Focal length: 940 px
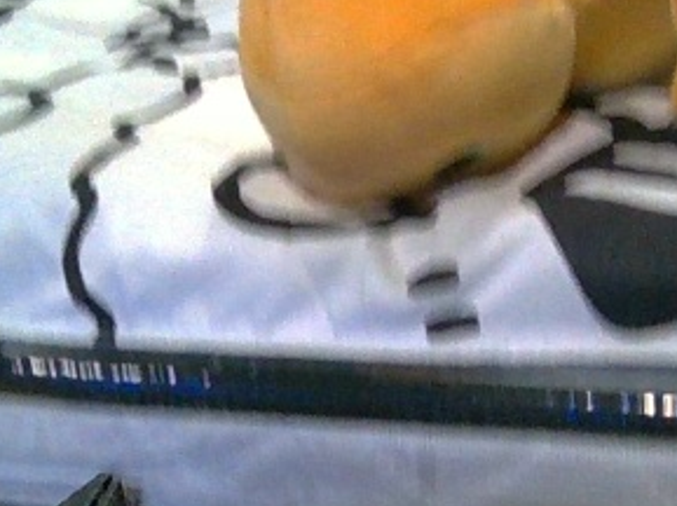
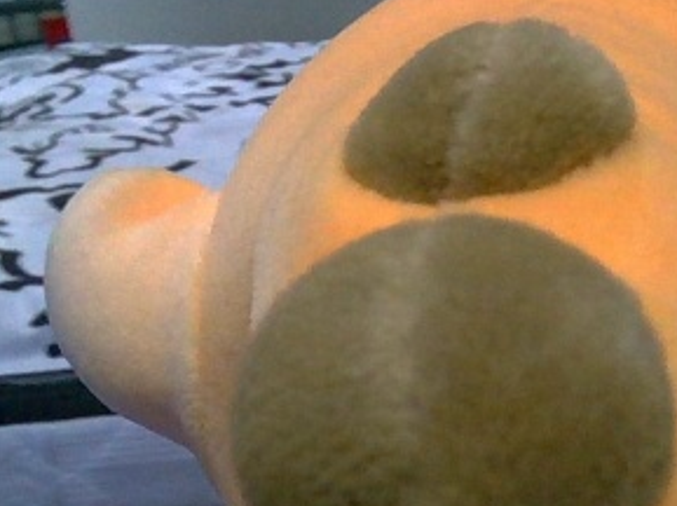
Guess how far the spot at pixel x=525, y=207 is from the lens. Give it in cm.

6.9 cm

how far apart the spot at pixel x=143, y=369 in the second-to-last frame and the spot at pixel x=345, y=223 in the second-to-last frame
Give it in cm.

7.9 cm

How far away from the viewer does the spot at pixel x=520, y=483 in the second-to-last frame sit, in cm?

25.8 cm

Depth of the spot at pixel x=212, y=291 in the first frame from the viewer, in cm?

29.5 cm

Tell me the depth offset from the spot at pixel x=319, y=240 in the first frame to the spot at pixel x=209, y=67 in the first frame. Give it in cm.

15.6 cm

